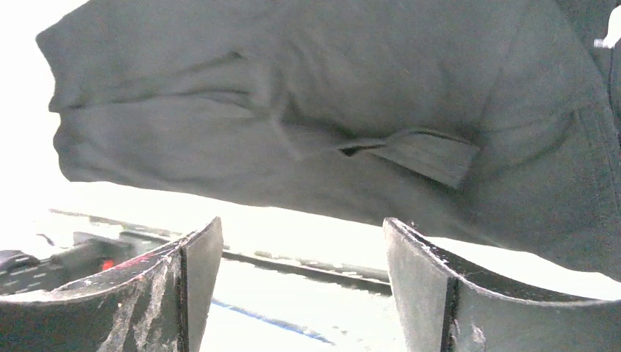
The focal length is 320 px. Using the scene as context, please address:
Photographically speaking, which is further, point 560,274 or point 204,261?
point 560,274

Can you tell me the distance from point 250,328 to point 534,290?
1.132 feet

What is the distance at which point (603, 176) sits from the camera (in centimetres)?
17.6

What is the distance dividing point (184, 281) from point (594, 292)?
9.11 inches

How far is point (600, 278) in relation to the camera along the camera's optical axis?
18.5cm

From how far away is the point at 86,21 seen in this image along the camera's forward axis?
0.413 metres

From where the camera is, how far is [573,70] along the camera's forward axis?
0.569 feet

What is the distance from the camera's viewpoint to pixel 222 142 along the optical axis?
0.327 meters

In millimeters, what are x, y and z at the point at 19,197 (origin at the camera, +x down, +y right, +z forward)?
(41, -617, 662)

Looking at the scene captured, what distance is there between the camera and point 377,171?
245mm

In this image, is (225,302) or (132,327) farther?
(225,302)

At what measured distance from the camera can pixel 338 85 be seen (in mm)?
247

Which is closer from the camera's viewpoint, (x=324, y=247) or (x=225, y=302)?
(x=324, y=247)

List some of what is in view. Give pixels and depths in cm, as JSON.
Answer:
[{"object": "black shirt", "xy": [329, 110], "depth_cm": 25.5}]

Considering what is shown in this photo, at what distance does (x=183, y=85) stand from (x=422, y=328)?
33.0cm

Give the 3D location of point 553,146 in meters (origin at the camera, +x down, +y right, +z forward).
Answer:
(-0.019, 0.143, 0.185)

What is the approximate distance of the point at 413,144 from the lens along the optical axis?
226 millimetres

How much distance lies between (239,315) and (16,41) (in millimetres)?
603
